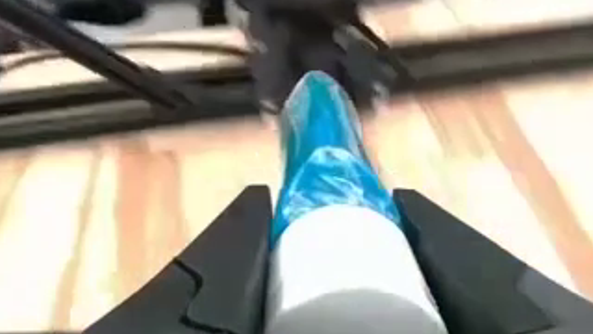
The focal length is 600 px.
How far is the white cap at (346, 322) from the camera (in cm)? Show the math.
Actual size ≈ 2.0 cm
Endpoints: (267, 322), (443, 322)
Size in the image = 443 − 267 = 176 px
Depth = focal length × actual size / size in the image = 600 × 2.0 / 176 = 6.8 cm
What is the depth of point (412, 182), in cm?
50.6
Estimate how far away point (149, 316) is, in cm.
6.1
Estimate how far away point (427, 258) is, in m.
0.082
